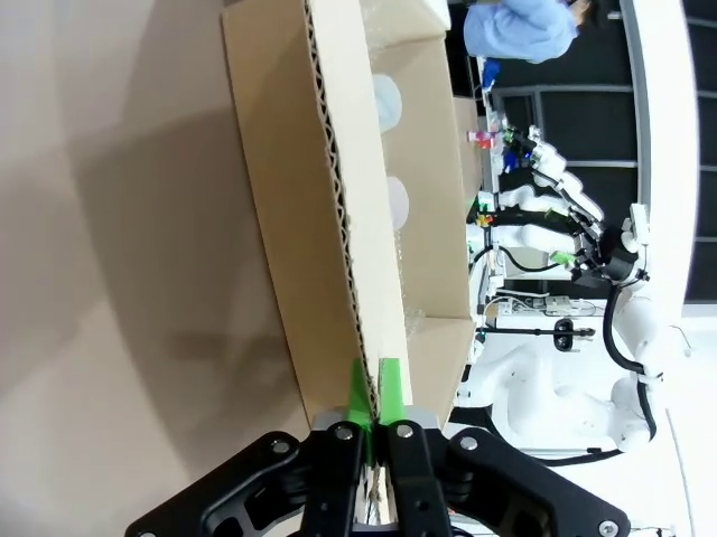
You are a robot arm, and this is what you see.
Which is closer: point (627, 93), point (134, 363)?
Point (134, 363)
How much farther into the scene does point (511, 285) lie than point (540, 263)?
2.82 m
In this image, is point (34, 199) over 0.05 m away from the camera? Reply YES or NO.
YES
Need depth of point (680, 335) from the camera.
3.79 m
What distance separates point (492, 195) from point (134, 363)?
2.86 m
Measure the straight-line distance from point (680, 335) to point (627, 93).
2.91 m
